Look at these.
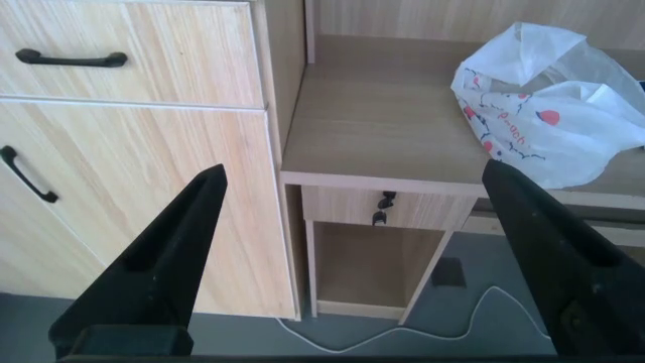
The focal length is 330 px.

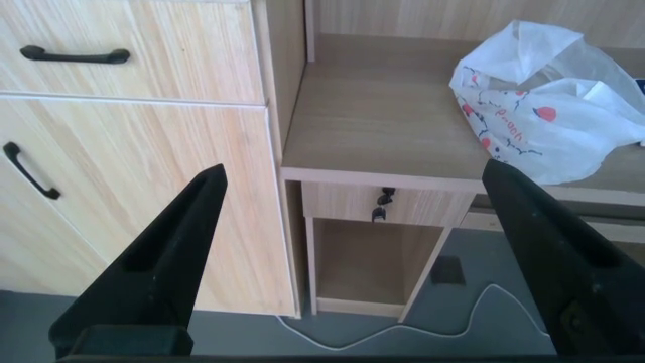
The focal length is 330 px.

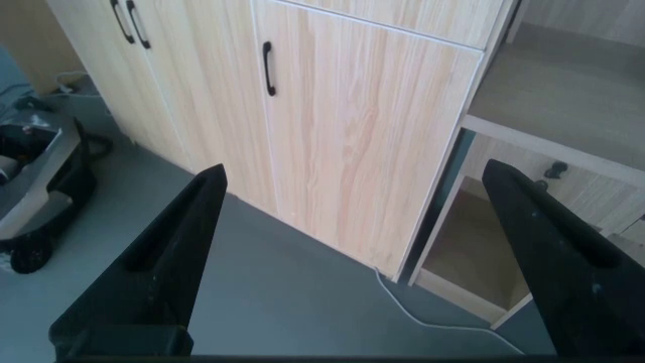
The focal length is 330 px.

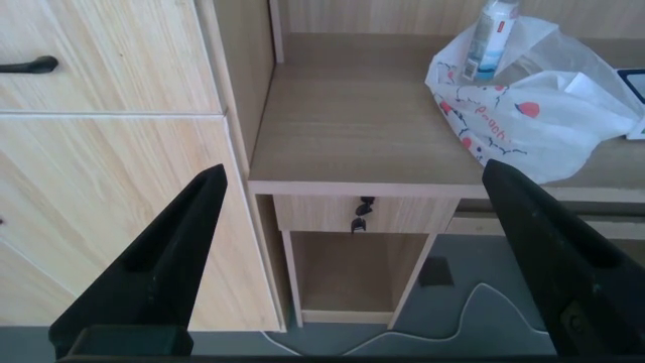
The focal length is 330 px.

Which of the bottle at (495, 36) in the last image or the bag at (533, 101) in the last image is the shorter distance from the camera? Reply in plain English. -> The bag sits closer.
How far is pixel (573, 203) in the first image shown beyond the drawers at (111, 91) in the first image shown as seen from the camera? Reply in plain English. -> Close to 8.2 cm.
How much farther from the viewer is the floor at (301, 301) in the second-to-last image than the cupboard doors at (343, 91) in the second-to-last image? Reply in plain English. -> My estimate is 39.4 cm.
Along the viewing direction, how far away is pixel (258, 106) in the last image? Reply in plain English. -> It's roughly 52.3 cm from the lens.
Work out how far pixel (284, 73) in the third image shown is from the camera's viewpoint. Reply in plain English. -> 70.8 cm, roughly.
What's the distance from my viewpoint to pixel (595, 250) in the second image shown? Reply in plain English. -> The depth is 8.4 cm.
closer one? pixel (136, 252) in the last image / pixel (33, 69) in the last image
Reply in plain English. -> It looks like pixel (136, 252) in the last image is nearer.
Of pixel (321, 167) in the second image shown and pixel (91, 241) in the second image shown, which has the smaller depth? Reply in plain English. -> Closer: pixel (321, 167) in the second image shown
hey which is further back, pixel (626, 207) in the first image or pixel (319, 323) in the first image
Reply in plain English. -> It would be pixel (319, 323) in the first image.
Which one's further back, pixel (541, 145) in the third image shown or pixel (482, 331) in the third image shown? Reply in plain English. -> Pixel (482, 331) in the third image shown, it's more distant.
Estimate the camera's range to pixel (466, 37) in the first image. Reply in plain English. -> It's roughly 74.7 cm from the lens.
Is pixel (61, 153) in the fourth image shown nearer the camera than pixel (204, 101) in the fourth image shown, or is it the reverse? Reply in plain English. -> Pixel (204, 101) in the fourth image shown is in front.
